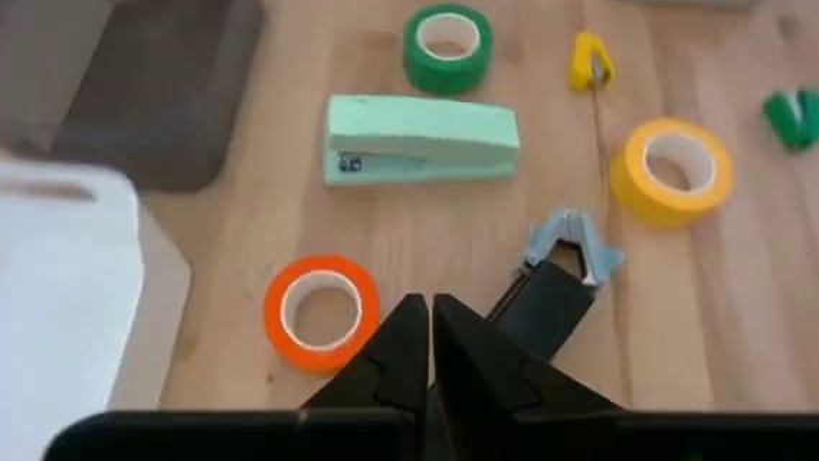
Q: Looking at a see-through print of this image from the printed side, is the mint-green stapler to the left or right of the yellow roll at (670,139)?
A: Left
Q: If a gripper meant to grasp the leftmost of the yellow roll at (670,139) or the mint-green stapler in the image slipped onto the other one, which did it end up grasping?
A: The yellow roll
